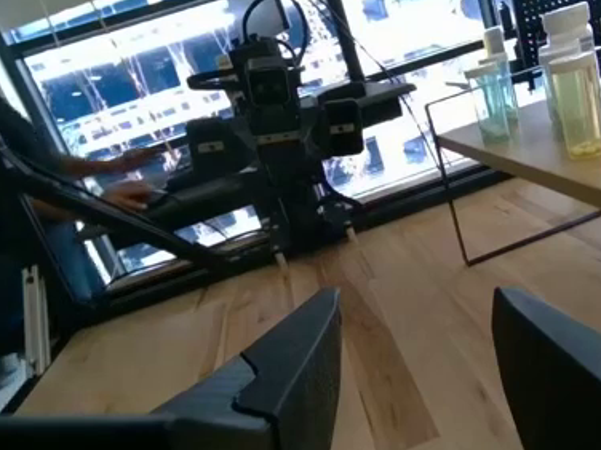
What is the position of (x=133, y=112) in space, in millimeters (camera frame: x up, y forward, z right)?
(559, 2686, -811)

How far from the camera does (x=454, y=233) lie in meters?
0.65

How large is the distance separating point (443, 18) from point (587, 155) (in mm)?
1995

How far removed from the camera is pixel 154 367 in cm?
58.2

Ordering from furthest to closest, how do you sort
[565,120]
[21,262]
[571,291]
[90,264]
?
[90,264], [21,262], [571,291], [565,120]

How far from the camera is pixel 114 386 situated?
57.5 cm

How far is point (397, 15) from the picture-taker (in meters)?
2.11

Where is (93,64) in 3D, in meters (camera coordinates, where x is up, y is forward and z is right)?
(0.782, 2.659, -0.991)

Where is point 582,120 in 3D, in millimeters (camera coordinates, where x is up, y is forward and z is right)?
(70, 318, 186)

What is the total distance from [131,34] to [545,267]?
2.54 metres

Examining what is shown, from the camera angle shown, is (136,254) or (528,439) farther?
(136,254)

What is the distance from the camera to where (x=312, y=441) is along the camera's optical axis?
7.6 centimetres

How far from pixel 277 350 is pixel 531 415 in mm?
45

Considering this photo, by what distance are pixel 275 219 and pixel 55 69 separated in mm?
2359

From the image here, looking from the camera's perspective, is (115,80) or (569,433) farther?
(115,80)

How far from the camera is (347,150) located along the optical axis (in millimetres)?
606

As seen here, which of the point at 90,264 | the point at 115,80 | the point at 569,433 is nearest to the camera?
the point at 569,433

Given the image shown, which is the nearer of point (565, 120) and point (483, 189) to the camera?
point (565, 120)

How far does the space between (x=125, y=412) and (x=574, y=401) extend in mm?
511

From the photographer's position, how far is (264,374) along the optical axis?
0.07m

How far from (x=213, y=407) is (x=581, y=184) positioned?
0.877ft

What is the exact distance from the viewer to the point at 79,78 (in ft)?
8.80

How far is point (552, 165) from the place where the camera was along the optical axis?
1.018 feet
